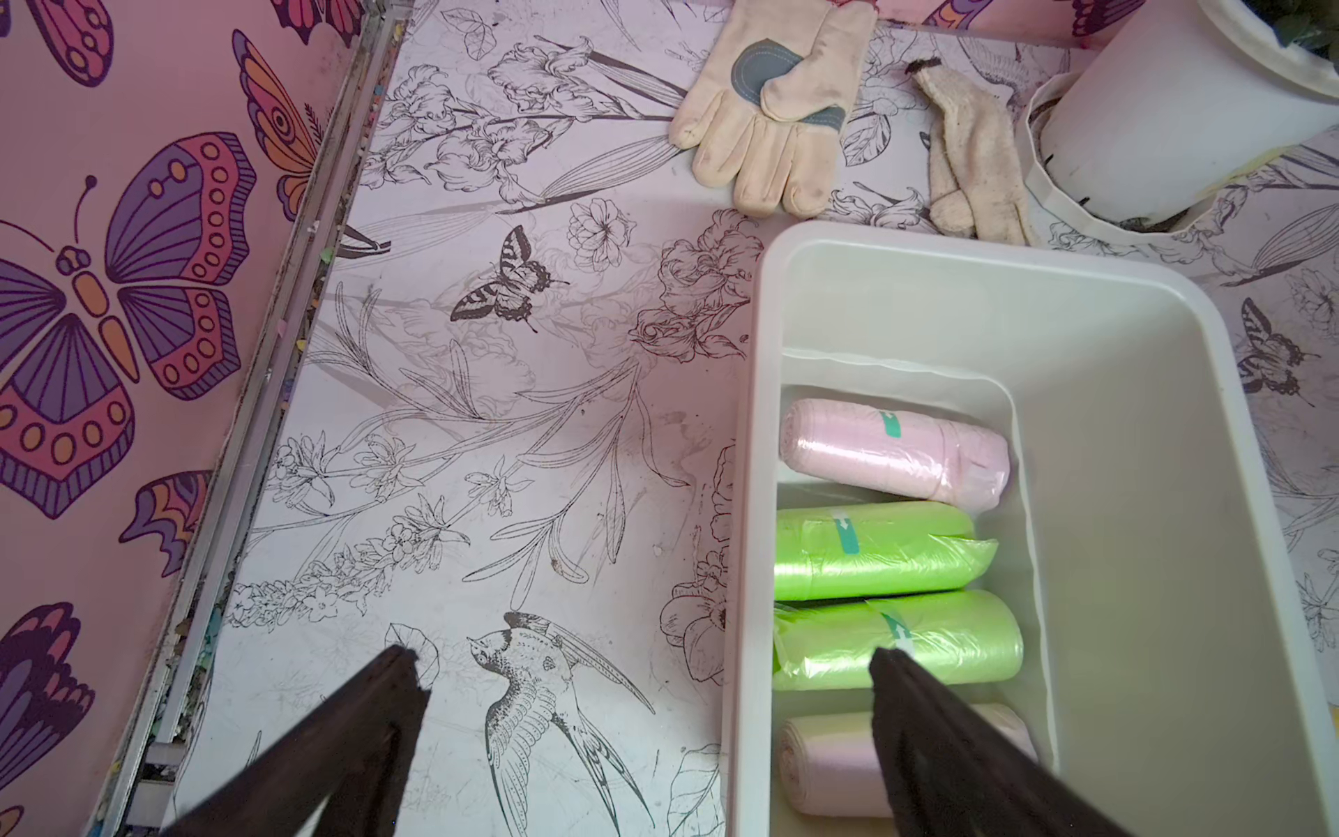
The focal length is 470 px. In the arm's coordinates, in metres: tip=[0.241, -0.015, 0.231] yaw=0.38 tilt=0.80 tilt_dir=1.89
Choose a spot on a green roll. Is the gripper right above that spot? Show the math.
Green roll: pixel (881, 547)
Where the gripper would land: (630, 610)
Error right in the picture ≈ 0.147 m
Error up in the picture ≈ 0.033 m
Picture right, in the arm's axes = (cos(yaw), sin(yaw)) = (cos(0.38), sin(0.38)) = (0.929, 0.371)
Picture up, in the arm's axes = (-sin(yaw), cos(yaw)) = (-0.371, 0.929)
Move = error right * picture right + error up * picture up = 0.147 * (0.929, 0.371) + 0.033 * (-0.371, 0.929) = (0.124, 0.085) m
Target = tip + move = (0.241, -0.015) + (0.124, 0.085) = (0.365, 0.070) m
Length of the move = sqrt(0.124^2 + 0.085^2) = 0.150 m
Lined up (within 0.02 m)? 0.150 >= 0.02, so no
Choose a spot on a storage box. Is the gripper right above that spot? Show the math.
Storage box: pixel (1164, 692)
Where the gripper would land: (630, 610)
Error right in the picture ≈ 0.235 m
Error up in the picture ≈ -0.028 m
Picture right, in the arm's axes = (cos(yaw), sin(yaw)) = (cos(0.38), sin(0.38)) = (0.929, 0.371)
Picture up, in the arm's axes = (-sin(yaw), cos(yaw)) = (-0.371, 0.929)
Move = error right * picture right + error up * picture up = 0.235 * (0.929, 0.371) + (-0.028) * (-0.371, 0.929) = (0.229, 0.061) m
Target = tip + move = (0.241, -0.015) + (0.229, 0.061) = (0.470, 0.046) m
Length of the move = sqrt(0.229^2 + 0.061^2) = 0.237 m
Lined up (within 0.02 m)? 0.237 >= 0.02, so no
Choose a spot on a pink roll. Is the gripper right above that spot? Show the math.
Pink roll: pixel (895, 451)
Where the gripper would land: (630, 610)
Error right in the picture ≈ 0.163 m
Error up in the picture ≈ 0.087 m
Picture right, in the arm's axes = (cos(yaw), sin(yaw)) = (cos(0.38), sin(0.38)) = (0.929, 0.371)
Picture up, in the arm's axes = (-sin(yaw), cos(yaw)) = (-0.371, 0.929)
Move = error right * picture right + error up * picture up = 0.163 * (0.929, 0.371) + 0.087 * (-0.371, 0.929) = (0.119, 0.141) m
Target = tip + move = (0.241, -0.015) + (0.119, 0.141) = (0.360, 0.126) m
Length of the move = sqrt(0.119^2 + 0.141^2) = 0.185 m
Lined up (within 0.02 m)? 0.185 >= 0.02, so no
